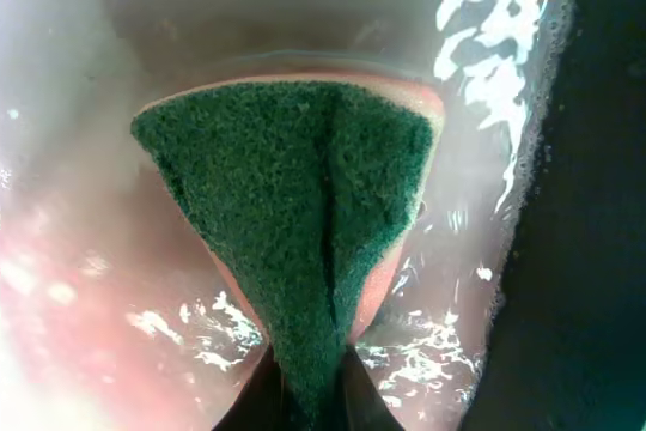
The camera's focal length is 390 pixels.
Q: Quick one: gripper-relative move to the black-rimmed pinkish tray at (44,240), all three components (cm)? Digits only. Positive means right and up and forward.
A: [-6.3, +2.6, +1.1]
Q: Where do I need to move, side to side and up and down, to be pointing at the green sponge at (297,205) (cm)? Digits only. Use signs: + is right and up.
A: [-0.1, +4.3]
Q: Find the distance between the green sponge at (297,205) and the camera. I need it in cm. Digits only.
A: 7.0
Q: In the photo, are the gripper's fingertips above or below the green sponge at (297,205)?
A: below
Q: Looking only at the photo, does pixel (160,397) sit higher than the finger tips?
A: no
